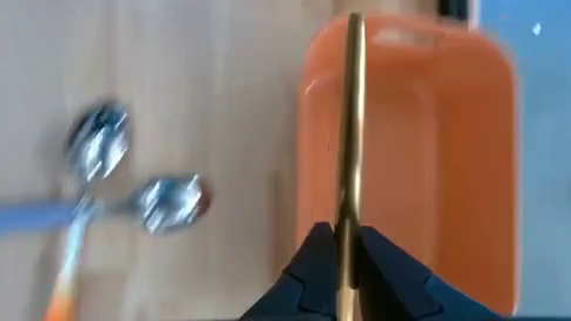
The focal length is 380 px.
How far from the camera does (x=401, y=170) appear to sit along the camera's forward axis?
0.295 m

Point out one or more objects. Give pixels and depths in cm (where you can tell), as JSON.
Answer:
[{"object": "gold spoon", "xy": [352, 139]}, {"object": "red bin", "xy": [452, 163], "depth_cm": 27.4}]

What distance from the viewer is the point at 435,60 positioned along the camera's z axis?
0.805ft

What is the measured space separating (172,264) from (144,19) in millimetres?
165

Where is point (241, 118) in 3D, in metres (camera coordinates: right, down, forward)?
(-0.031, -0.030, 0.276)

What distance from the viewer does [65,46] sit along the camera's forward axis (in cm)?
25.4

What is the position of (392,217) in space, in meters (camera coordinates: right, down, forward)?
(0.084, 0.045, 0.291)

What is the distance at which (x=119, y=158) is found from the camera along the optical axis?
25.6 cm

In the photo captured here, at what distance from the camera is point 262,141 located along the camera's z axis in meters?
0.278

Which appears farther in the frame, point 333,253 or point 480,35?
point 480,35

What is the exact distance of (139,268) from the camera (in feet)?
0.840

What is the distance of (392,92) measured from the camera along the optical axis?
28.8cm

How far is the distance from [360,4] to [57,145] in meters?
0.237

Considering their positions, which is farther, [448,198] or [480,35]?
[448,198]

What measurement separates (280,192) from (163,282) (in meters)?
0.099

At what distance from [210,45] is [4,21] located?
0.398ft

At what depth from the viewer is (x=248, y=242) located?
27.2 centimetres

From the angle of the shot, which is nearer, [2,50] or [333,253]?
[333,253]
